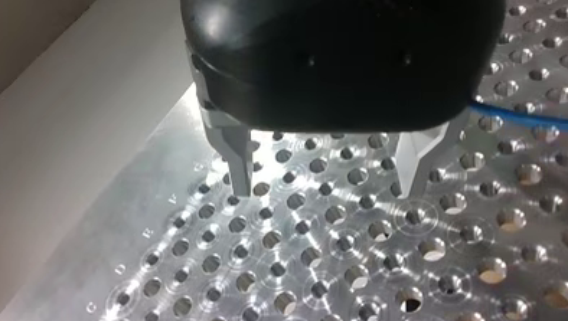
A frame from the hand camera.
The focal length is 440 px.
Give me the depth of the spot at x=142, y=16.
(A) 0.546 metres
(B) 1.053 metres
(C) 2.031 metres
(C)
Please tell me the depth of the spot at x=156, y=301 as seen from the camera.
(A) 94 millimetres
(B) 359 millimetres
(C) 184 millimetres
(C)
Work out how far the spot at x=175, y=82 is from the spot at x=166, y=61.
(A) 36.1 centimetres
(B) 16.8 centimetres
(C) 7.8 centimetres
(B)
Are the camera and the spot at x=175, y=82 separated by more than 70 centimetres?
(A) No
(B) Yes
(B)
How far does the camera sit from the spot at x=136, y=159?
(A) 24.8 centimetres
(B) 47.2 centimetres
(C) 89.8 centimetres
(A)
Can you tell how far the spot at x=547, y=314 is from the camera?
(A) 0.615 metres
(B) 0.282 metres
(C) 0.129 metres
(C)
